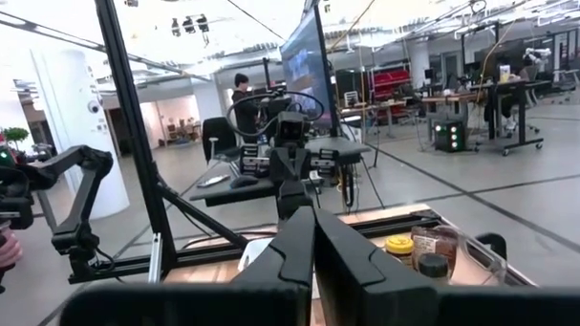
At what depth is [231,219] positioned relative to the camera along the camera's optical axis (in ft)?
11.552

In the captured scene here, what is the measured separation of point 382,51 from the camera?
5.470 m

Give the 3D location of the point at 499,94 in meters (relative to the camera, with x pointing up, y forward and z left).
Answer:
(1.006, 4.572, -3.065)

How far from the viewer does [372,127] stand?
611.2 centimetres

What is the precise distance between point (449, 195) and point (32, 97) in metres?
5.323

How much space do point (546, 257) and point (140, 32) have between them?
18.191ft

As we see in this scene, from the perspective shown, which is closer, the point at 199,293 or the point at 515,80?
the point at 199,293

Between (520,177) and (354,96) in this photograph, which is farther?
(354,96)

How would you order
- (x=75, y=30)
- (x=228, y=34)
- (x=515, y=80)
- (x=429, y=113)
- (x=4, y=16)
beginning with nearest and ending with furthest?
(x=4, y=16) < (x=75, y=30) < (x=515, y=80) < (x=228, y=34) < (x=429, y=113)

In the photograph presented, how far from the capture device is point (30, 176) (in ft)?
2.228

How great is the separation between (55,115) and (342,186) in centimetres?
345.5

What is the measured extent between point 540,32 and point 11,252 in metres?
6.929

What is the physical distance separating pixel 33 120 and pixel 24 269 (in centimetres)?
216.2

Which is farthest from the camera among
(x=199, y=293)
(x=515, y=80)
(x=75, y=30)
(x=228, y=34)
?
(x=228, y=34)

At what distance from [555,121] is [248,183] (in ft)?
21.110

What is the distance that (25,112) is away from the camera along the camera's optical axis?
404.2cm

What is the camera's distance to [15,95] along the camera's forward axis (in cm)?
395.8

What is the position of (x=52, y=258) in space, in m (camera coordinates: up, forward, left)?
(-0.965, 3.041, 2.404)

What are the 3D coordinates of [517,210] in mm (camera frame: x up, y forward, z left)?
(-429, 2778, -2038)

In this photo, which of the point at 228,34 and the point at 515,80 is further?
the point at 228,34

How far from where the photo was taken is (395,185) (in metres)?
3.835

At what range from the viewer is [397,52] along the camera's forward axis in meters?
5.494

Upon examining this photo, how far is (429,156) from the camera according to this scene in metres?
4.949
